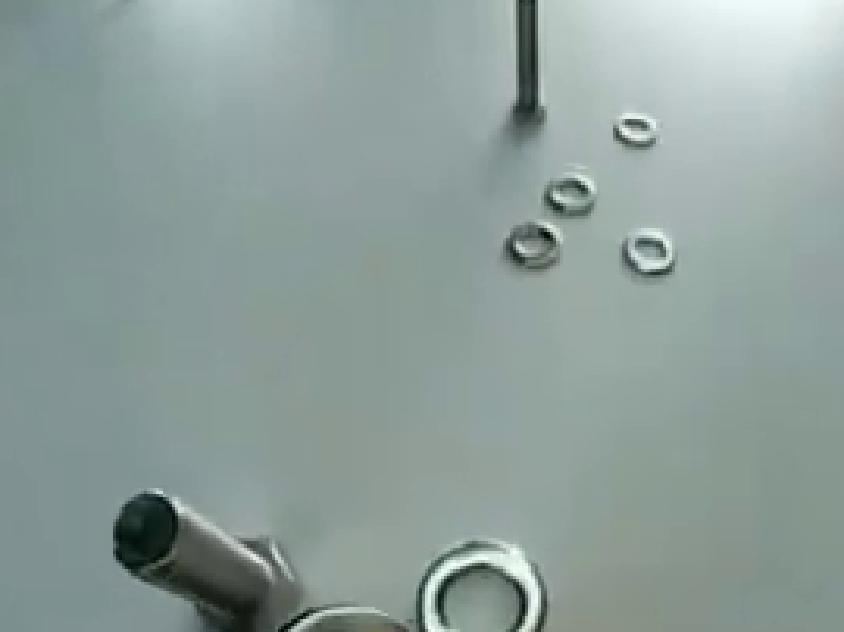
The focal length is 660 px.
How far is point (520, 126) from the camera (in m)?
0.26
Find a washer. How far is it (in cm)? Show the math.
Location: (464, 558)
Endpoints: (417, 603), (545, 603)
Apparent size = 545 - 417 = 128 px
Real size ≈ 3.5 cm
Depth = focal length * real size / apparent size = 660 * 3.5 / 128 = 18.0 cm
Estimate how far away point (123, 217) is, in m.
0.27
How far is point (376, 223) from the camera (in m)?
0.24
